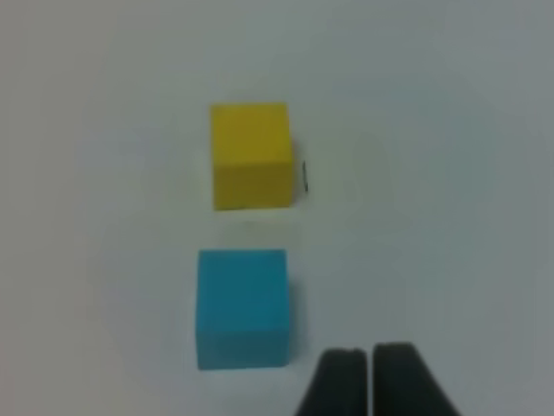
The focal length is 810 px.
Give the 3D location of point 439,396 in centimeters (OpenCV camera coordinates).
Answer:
(2.0, 2.3, 9.9)

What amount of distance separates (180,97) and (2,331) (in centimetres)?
16.1

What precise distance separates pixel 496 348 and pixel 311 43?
219mm

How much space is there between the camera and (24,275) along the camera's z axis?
0.390 metres

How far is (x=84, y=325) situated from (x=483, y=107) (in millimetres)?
251

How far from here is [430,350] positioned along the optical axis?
14.57 inches

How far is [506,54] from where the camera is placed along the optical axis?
0.491m

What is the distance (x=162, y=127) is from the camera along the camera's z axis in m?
0.447

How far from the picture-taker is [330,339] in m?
0.373

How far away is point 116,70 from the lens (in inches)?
18.53

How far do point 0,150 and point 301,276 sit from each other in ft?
0.566

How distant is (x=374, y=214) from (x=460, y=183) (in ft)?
0.173

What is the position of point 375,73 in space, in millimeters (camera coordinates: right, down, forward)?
(59, -80, 478)

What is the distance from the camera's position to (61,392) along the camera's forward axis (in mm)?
356

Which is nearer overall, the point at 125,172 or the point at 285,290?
the point at 285,290

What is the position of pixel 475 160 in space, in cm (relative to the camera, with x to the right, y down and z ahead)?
(10.9, -2.6, 44.0)

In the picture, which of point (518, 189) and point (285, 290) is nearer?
point (285, 290)

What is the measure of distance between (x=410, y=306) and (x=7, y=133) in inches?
9.04

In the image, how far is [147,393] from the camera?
0.356m

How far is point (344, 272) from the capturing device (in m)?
0.395
